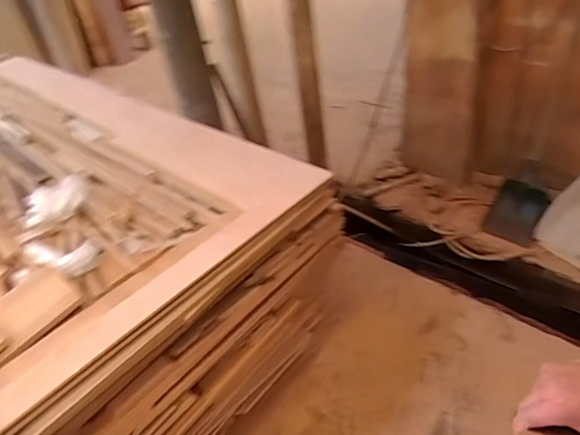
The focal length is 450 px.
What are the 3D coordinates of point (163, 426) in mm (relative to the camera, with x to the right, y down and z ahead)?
(-322, 533, 1162)

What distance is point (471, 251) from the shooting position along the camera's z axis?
6.953ft

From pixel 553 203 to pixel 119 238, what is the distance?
176.6 cm

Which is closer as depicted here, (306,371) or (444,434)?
(444,434)

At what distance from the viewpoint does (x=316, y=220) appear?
135.6 centimetres

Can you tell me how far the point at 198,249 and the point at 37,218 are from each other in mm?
496

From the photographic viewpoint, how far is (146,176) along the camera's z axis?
4.887ft

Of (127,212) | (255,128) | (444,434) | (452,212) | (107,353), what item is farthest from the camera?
(452,212)

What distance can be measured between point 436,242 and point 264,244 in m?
1.26

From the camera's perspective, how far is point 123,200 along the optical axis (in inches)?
54.56

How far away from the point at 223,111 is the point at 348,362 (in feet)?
3.56

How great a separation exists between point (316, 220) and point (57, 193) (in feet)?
2.40

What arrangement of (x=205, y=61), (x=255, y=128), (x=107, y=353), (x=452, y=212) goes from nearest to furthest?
(x=107, y=353), (x=205, y=61), (x=255, y=128), (x=452, y=212)

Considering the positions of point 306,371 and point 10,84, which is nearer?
point 306,371

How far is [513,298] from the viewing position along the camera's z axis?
2.00 m

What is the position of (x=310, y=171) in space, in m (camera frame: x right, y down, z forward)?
(0.062, -0.138, 1.362)

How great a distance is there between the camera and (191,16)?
1.59 meters

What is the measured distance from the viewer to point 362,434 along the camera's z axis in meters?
1.54

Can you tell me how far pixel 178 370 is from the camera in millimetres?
1132

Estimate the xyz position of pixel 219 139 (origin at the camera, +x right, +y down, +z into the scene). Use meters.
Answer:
(-0.226, -0.248, 1.455)

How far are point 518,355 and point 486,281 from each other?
489mm

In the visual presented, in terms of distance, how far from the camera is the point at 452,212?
225.6cm
